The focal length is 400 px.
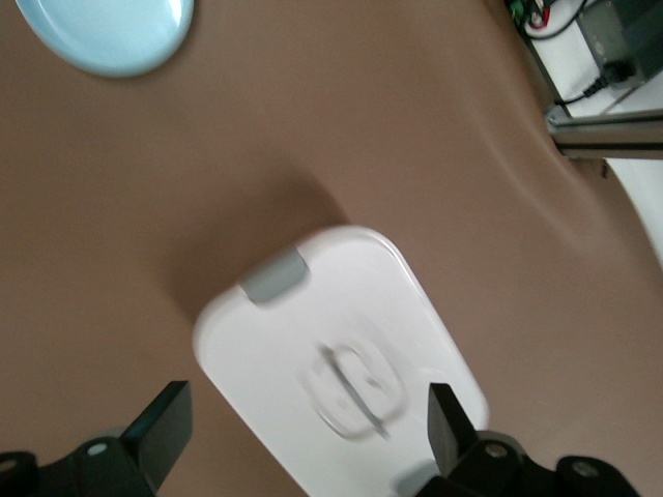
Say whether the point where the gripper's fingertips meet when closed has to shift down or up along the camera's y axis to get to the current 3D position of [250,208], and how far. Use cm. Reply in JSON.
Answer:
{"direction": "up", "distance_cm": 12.0}

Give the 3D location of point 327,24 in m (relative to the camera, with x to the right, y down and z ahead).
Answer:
(-0.008, -0.279, 0.487)

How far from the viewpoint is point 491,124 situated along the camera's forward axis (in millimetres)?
548

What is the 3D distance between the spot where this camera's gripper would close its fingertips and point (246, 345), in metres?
0.259

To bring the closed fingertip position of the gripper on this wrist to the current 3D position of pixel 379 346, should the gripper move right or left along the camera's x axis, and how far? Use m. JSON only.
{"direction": "right", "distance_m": 0.059}

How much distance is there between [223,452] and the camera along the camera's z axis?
0.610 meters

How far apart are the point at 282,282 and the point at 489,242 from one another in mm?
344

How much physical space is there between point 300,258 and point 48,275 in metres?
0.356

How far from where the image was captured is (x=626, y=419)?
71.4cm

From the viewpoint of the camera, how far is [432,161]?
1.798 ft

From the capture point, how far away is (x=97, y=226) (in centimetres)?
50.4

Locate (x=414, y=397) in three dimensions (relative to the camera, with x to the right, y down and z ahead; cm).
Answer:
(9.1, 16.4, 45.5)

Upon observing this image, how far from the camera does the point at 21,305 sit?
20.23 inches

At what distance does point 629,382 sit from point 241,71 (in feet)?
2.616

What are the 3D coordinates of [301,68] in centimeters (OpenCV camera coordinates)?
(-4.1, -22.8, 49.5)

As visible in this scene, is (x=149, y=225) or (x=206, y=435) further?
(x=206, y=435)

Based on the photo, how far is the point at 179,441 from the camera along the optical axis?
140 mm

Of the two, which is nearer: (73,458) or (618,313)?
(73,458)

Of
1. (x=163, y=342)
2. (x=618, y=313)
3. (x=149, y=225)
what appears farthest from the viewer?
(x=618, y=313)

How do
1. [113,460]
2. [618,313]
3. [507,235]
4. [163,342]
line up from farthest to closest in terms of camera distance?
1. [618,313]
2. [507,235]
3. [163,342]
4. [113,460]

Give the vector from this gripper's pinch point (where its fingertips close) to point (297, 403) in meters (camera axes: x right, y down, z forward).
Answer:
(-0.030, 0.102, 0.274)

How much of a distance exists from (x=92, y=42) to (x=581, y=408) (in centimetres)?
90.1

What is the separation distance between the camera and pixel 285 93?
1.637ft

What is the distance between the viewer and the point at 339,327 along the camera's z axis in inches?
16.62

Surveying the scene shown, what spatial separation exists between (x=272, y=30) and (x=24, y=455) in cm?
49.4

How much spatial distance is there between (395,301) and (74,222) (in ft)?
1.338

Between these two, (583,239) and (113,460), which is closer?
(113,460)
